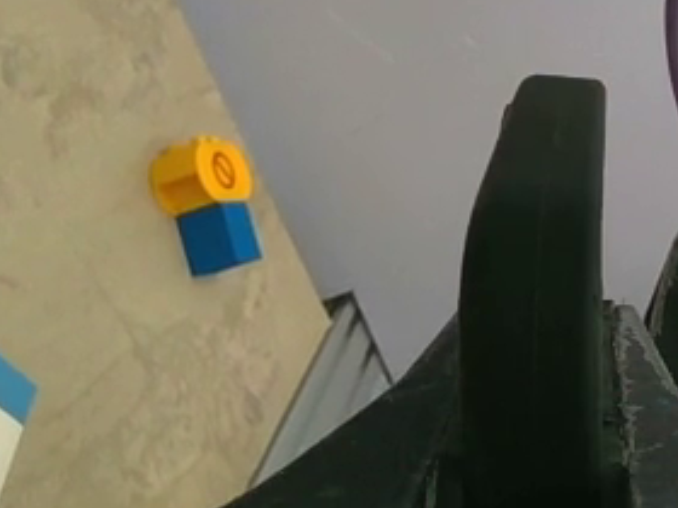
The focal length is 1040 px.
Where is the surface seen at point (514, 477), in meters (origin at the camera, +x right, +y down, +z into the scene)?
(0.016, 0.020, 0.094)

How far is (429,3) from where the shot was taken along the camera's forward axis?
0.739 metres

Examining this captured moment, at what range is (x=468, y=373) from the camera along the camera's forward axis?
0.096m

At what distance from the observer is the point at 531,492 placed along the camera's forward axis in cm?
9.3

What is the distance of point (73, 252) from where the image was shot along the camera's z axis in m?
0.577

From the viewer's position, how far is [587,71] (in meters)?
0.731

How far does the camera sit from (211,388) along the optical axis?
656 mm

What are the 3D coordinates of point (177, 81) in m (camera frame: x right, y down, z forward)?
(-0.100, -0.115, 0.721)

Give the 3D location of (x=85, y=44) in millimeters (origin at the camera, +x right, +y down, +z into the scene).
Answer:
(-139, -121, 640)

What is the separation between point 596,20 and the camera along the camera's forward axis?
71.3 cm

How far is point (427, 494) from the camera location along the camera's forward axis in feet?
0.278

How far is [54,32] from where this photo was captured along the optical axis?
0.615 meters
